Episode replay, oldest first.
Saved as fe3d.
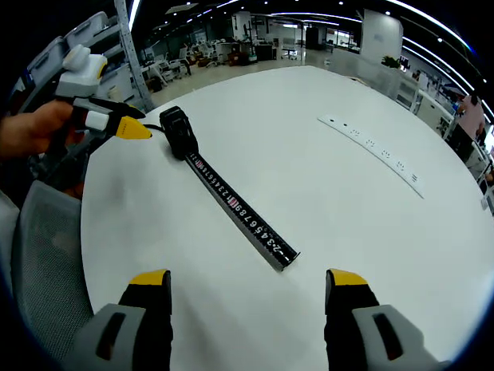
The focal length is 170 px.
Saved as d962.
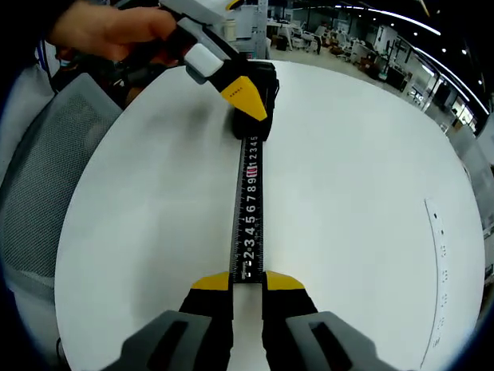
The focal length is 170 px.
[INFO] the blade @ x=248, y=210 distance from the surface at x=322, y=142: 0.14 m.
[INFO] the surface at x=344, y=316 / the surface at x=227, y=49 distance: 0.32 m.
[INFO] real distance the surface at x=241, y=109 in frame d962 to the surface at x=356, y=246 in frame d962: 0.17 m.
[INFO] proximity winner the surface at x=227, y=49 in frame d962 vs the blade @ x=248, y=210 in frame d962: The blade @ x=248, y=210 in frame d962.
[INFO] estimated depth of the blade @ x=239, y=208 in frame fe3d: 0.20 m.
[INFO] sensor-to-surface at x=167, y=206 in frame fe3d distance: 0.23 m.
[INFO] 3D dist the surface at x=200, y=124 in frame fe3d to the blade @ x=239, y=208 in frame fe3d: 0.26 m.
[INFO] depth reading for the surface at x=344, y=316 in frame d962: 0.10 m.
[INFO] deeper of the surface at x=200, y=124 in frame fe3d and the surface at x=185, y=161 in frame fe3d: The surface at x=200, y=124 in frame fe3d.
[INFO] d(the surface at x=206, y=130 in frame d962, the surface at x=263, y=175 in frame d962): 0.10 m.
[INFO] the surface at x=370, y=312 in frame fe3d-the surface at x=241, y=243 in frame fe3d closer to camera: The surface at x=370, y=312 in frame fe3d.
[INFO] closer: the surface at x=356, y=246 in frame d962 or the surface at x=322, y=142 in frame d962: The surface at x=356, y=246 in frame d962.
